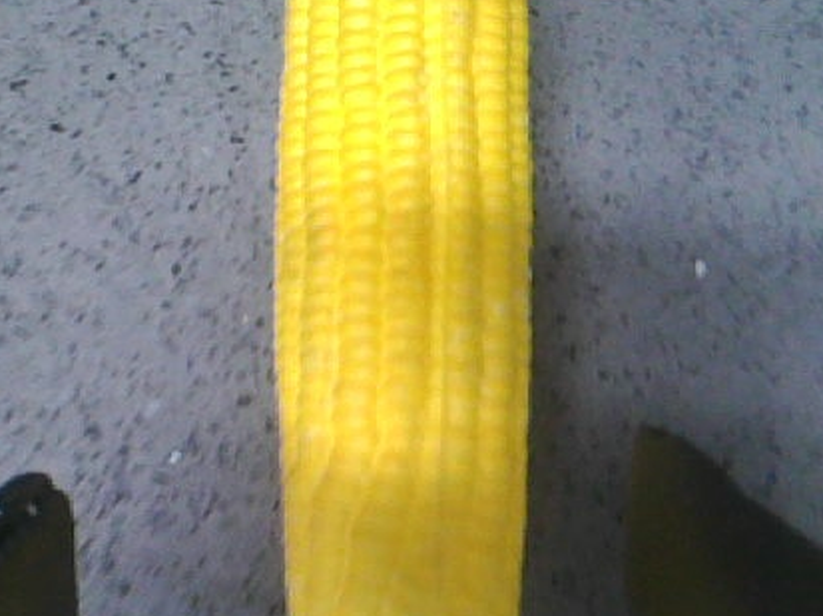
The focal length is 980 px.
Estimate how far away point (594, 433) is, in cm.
21.0
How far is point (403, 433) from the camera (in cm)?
16.4
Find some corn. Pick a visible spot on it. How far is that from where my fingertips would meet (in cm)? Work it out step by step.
Where the fingertips would meet: pixel (363, 539), depth ≈ 11.7 cm
Corn: pixel (405, 142), depth ≈ 17.7 cm
Ahead = object depth - fingertip depth = 17.7 - 11.7 = 6.0 cm
Right of the fingertips ≈ 0.9 cm
Down from the fingertips ≈ -5.5 cm
Straight-line distance = √(ahead² + right² + down²) = √(6.0² + 0.9² + (-5.5)²) = 8.2 cm
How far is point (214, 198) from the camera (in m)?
0.222
